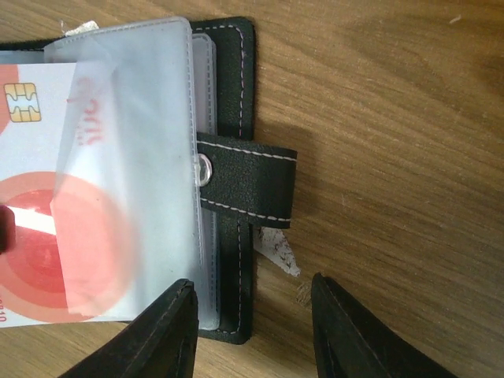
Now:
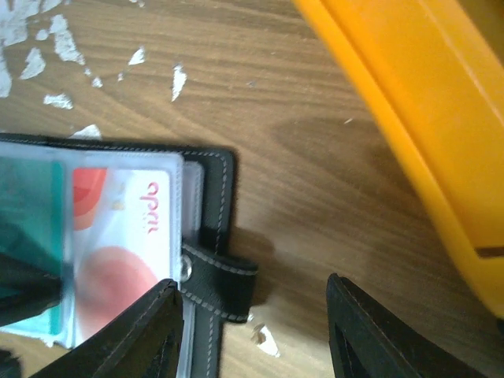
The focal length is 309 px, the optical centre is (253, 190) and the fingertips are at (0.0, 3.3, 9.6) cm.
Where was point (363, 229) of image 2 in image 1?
[458, 164]
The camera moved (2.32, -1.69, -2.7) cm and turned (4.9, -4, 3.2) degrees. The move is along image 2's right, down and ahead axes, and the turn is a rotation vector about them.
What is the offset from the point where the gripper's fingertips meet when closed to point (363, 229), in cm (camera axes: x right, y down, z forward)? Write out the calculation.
Same point in image 1: (458, 164)
Lens distortion: small
With the camera's turn undone = (458, 164) rotated by (-4.9, 4, -3.2) degrees = (488, 177)
Parallax in x = 488 - 363 = 125 px
Pixels from centre = 488 - 253 = 235 px
Depth = (focal length × move right - pixels from centre × move ahead) / parallax = (309 × 2.32 - 235 × (-2.7)) / 125 = (716.88 - (-634.5)) / 125 = 1351.38 / 125 = 10.8 cm
Right of the camera = (x - centre x) × depth / focal length = (363 - 253) × 10.8 / 309 = 3.8 cm
Down from the camera = (y - centre y) × depth / focal length = (229 - 190) × 10.8 / 309 = 1.4 cm
Offset = (right, down, depth) - fingertips = (3.8, 1.4, 10.8) - (0.0, 3.3, 9.6) = (3.8, -1.9, 1.2) cm
Would the fingertips close on that exact spot? no
